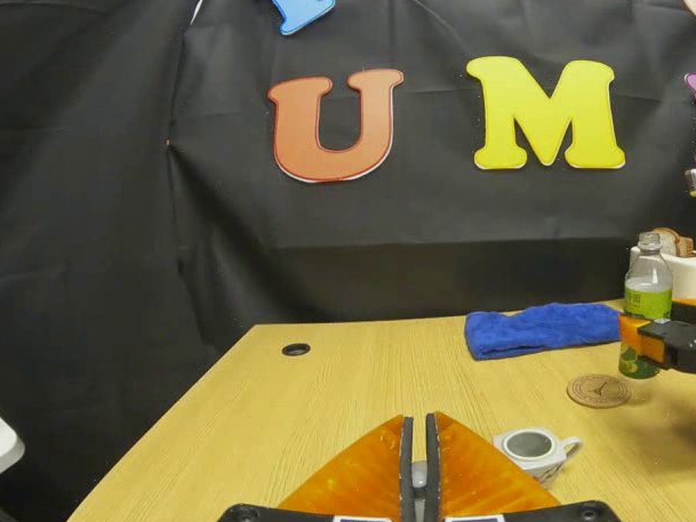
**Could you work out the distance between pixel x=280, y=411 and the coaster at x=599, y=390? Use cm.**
~42.6 centimetres.

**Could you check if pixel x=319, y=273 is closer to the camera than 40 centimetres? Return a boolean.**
False

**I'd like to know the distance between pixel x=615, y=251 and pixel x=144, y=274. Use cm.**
~104.4 centimetres.

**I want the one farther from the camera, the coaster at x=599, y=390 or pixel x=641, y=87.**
Pixel x=641, y=87.

